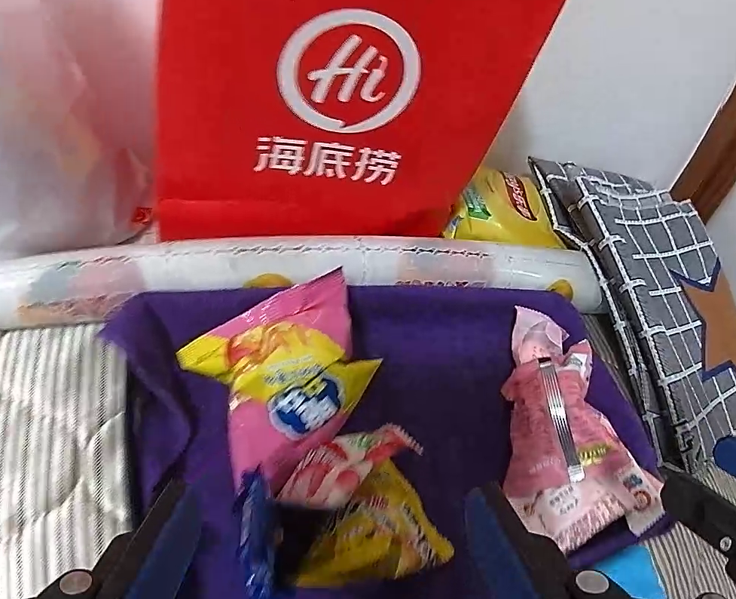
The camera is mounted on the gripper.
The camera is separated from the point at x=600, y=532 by 0.238 m.
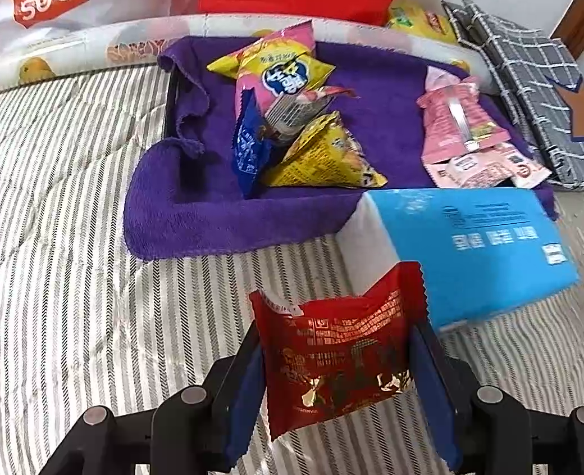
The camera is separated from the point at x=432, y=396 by 0.078 m.
